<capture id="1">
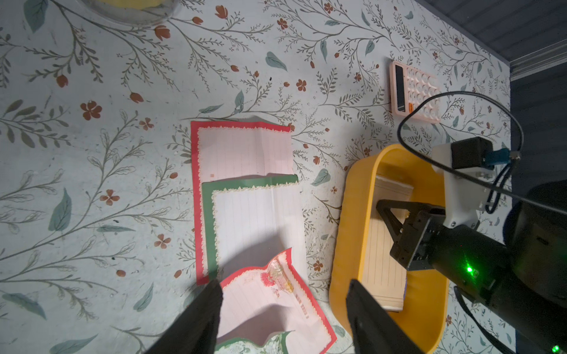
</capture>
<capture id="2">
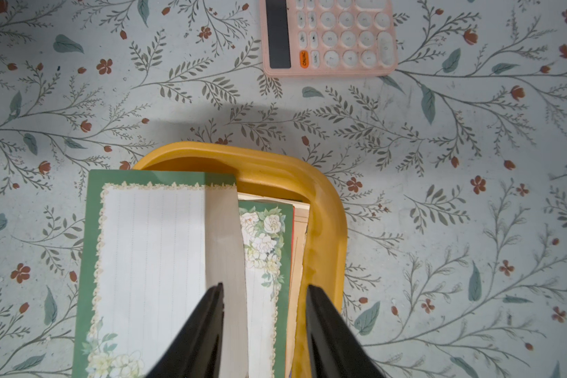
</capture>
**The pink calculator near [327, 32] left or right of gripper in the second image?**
Right.

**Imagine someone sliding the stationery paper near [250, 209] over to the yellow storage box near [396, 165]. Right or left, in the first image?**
Right.

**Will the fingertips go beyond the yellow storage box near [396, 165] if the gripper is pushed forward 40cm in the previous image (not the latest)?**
Yes.

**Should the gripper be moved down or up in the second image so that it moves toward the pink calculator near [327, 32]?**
Up.

